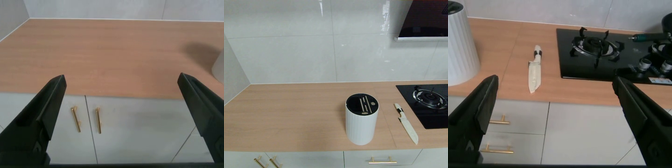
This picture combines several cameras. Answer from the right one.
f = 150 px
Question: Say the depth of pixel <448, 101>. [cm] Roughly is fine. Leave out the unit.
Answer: 47

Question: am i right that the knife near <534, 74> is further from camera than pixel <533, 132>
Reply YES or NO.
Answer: NO

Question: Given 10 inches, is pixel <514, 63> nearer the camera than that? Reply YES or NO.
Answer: NO

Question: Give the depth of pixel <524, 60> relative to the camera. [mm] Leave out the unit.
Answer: 580

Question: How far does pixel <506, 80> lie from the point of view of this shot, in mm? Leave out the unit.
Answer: 484

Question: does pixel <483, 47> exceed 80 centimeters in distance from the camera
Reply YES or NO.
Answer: NO

